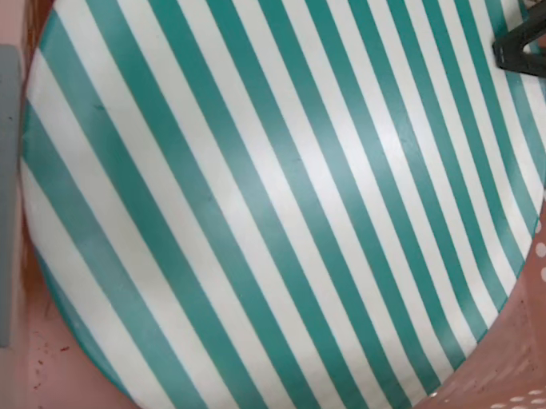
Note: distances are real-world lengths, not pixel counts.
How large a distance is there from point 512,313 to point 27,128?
0.267 metres

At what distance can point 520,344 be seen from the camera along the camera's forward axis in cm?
31.2

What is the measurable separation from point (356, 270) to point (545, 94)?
149 mm

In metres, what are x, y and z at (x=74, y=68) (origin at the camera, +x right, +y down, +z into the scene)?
(-0.063, -0.044, 0.203)

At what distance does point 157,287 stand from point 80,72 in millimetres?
76

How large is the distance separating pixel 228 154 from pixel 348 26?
0.246 feet

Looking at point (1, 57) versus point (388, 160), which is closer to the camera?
point (1, 57)

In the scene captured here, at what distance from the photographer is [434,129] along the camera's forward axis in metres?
0.255

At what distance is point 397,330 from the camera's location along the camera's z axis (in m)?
0.258

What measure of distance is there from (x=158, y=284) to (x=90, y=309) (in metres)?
0.022

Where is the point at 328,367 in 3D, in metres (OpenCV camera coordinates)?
(0.027, 0.068, 0.249)

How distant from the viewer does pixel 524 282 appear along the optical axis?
320mm

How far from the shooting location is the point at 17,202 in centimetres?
18.4

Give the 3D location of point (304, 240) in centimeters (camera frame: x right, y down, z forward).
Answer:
(1.6, 1.4, 24.0)

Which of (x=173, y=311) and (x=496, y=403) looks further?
(x=496, y=403)

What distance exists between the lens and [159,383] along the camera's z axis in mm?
225

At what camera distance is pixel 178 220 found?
0.727ft

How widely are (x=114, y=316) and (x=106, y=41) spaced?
0.299ft

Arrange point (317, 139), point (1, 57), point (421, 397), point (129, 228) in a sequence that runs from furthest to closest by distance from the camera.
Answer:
1. point (421, 397)
2. point (317, 139)
3. point (129, 228)
4. point (1, 57)

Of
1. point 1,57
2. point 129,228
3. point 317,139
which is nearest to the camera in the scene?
point 1,57

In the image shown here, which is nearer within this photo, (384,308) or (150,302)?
(150,302)

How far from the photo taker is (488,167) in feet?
0.877

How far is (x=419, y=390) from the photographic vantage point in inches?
10.40
